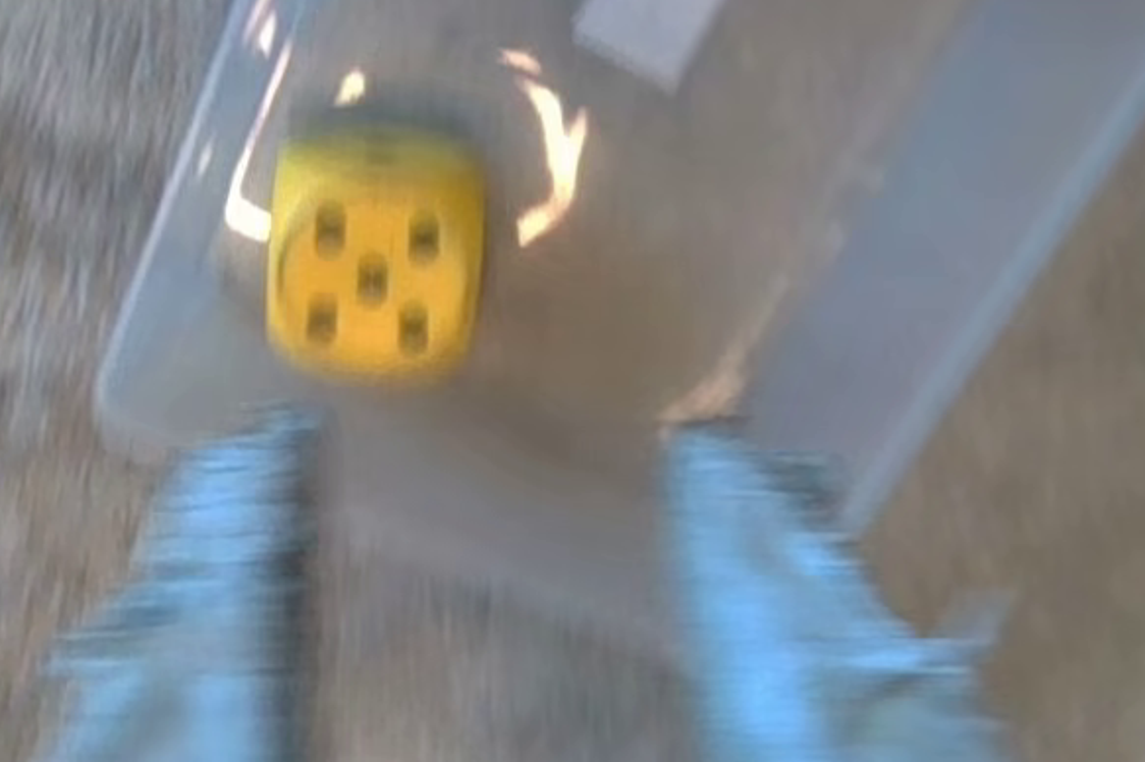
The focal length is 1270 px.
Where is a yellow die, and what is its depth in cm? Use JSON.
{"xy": [376, 250], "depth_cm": 30.0}
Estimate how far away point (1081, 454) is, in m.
0.382
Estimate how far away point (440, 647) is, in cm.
41.3
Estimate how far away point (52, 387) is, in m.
0.374
